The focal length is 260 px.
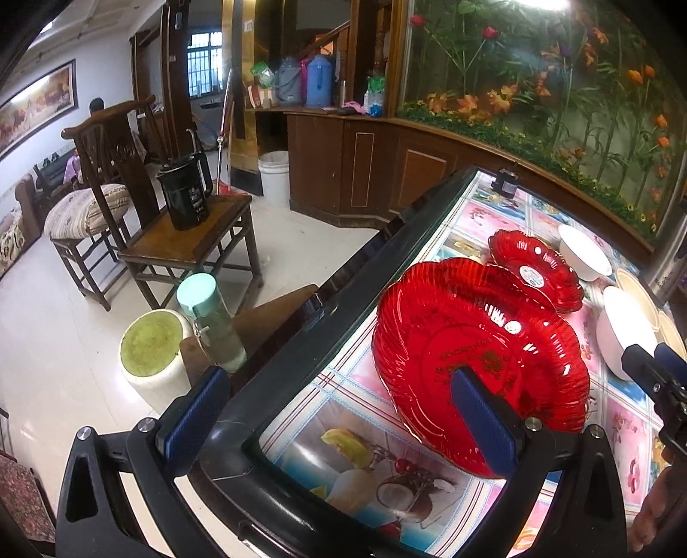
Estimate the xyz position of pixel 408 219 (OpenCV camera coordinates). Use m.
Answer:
(0.101, -0.105, 0.374)

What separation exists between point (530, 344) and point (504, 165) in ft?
3.94

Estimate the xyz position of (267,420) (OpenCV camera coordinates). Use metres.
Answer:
(-0.051, 0.091, 0.165)

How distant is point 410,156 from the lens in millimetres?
1271

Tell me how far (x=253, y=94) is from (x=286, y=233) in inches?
41.34

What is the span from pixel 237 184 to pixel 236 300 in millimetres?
1278

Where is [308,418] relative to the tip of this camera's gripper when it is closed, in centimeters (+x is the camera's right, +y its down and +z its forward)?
(-2.2, 5.4, 3.7)

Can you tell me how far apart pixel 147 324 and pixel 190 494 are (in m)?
0.58

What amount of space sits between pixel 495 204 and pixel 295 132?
1346 mm

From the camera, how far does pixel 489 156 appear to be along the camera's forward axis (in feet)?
3.37

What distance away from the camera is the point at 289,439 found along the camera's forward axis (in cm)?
15.6

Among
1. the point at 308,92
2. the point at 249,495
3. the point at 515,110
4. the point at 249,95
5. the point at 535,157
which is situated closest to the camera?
the point at 249,495

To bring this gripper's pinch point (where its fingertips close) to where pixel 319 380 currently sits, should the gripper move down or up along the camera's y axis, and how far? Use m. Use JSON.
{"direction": "down", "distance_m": 0.034}

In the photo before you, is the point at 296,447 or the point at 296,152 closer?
the point at 296,447

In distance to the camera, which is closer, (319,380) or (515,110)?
(319,380)

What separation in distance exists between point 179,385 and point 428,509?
665mm

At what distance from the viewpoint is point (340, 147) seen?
4.254 feet

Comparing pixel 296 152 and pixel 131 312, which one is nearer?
pixel 131 312

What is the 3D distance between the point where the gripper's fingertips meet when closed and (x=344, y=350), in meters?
0.09

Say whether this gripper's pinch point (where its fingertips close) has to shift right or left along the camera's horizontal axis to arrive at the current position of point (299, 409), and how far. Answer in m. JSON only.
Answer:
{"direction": "left", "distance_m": 0.029}

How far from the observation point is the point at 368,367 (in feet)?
0.67

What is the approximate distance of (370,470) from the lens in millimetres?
143

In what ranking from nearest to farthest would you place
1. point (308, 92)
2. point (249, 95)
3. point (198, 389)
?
1. point (198, 389)
2. point (308, 92)
3. point (249, 95)

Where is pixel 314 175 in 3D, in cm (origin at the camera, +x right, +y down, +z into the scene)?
(-15.7, -70.9, 151.5)

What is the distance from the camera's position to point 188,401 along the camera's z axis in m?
0.08

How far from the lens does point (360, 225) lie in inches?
64.68

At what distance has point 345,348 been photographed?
216 mm
